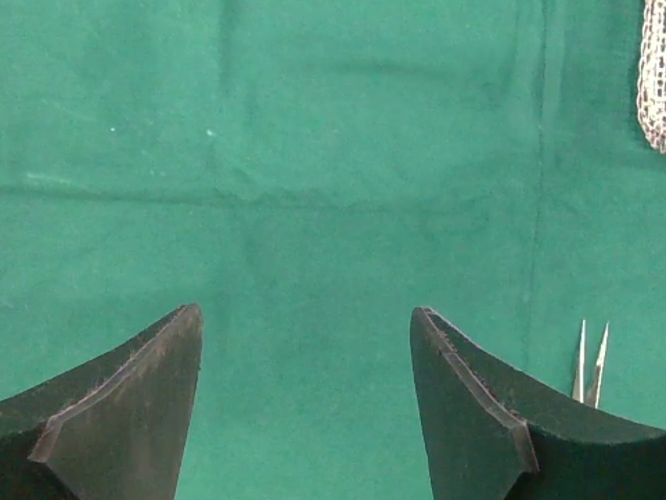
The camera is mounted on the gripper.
> Which is nearer to us in this shot, the surface at (637, 319) or the surface at (157, 416)?
The surface at (157, 416)
> Is the surface at (38, 479) out past 1 inch from the camera? Yes or no?
Yes
> What's the 3D distance the surface at (425, 191) to the surface at (157, 416)?
8.2 inches
> What distance is the surface at (155, 481) from the camera at?
4.3 inches
> From the camera, how far is the surface at (607, 222)?
12.7 inches
